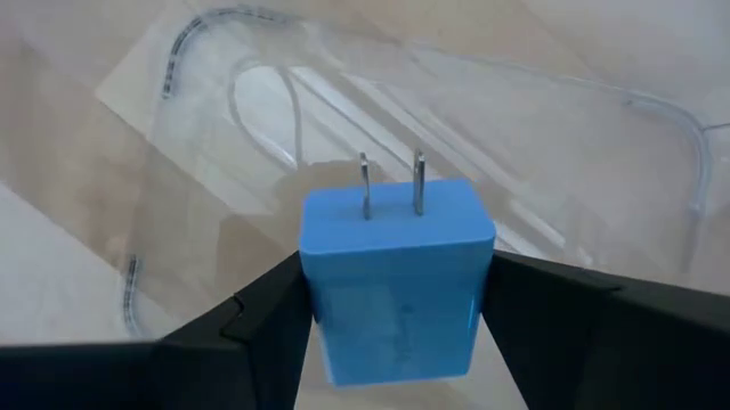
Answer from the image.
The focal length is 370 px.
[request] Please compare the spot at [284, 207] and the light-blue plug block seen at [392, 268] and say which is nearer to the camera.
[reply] The light-blue plug block seen at [392, 268], I think.
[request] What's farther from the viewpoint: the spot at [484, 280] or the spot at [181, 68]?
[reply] Looks like the spot at [181, 68].
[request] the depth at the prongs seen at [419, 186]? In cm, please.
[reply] Close to 8.9 centimetres.
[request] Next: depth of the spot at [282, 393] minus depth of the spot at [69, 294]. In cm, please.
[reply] Around -7.0 centimetres, I think.
